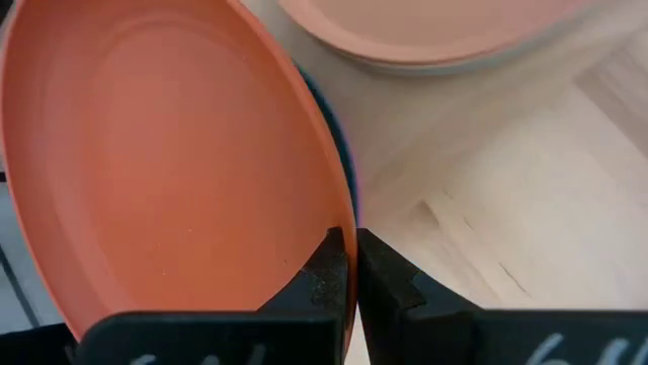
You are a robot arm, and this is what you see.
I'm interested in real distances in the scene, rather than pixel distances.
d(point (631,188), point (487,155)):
8 cm.
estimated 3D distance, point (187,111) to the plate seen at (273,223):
6 cm.
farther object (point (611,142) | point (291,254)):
Point (611,142).
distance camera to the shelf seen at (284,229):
Not found.
